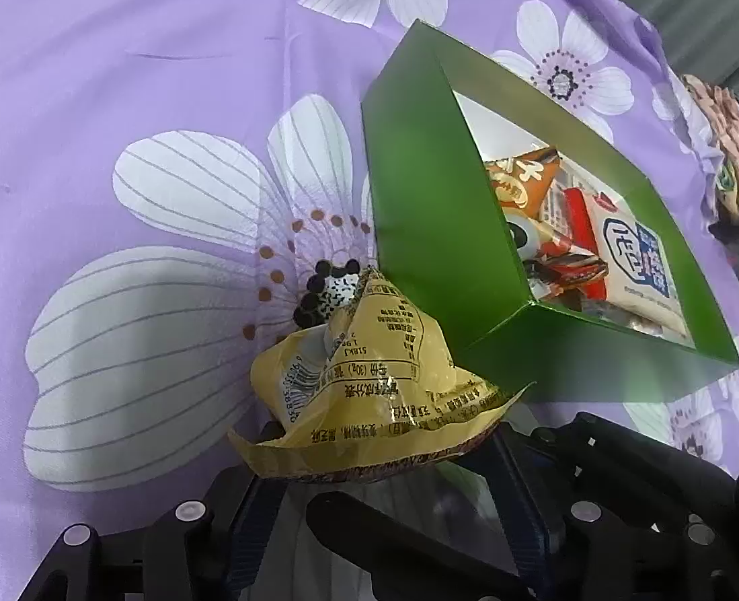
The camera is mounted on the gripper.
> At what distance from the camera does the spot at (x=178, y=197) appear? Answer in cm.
about 14.6 centimetres
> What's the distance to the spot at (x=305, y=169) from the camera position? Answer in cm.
about 18.6 centimetres
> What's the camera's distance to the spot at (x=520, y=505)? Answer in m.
about 0.076 metres
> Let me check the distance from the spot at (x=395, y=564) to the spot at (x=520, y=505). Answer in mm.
about 30 millimetres
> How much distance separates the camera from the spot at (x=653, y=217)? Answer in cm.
about 30.3 centimetres
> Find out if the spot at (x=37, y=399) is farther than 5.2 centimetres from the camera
yes
